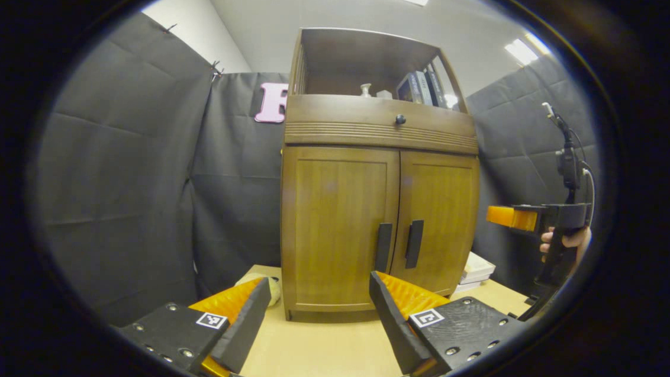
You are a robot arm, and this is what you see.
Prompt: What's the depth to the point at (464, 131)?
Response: I'd estimate 13.4 in.

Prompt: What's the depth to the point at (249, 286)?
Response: I'd estimate 4.4 in.

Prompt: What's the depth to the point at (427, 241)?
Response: I'd estimate 14.3 in.

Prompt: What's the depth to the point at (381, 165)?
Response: I'd estimate 13.9 in.

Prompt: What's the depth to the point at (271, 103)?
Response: I'd estimate 34.5 in.

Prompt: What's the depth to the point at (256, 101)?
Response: I'd estimate 33.8 in.

